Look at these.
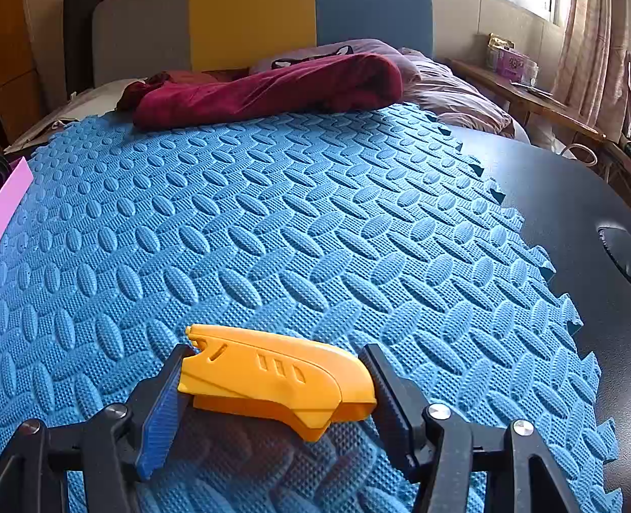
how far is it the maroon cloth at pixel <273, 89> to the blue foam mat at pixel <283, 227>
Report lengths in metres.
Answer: 0.199 m
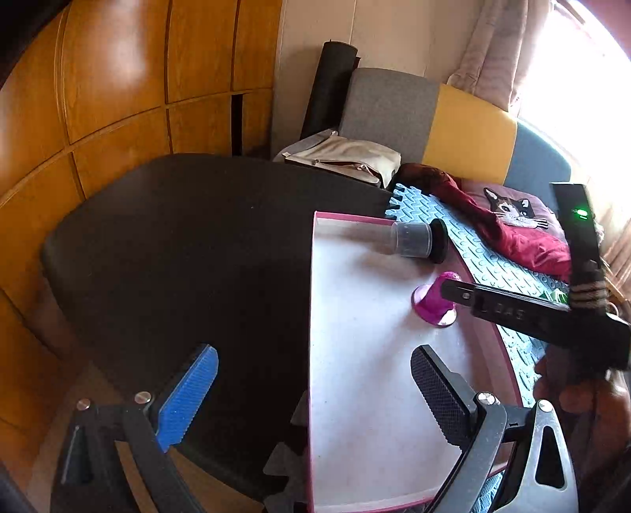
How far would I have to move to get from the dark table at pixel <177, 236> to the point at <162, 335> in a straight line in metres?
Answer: 0.168 m
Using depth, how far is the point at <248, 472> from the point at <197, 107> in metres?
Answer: 1.066 m
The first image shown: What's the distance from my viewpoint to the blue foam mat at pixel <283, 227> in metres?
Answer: 0.184 m
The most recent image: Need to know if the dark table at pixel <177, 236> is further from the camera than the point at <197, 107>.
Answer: no
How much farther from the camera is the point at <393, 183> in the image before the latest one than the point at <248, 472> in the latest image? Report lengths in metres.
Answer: 0.102 m
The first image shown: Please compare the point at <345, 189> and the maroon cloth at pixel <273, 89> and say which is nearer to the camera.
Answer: the point at <345, 189>
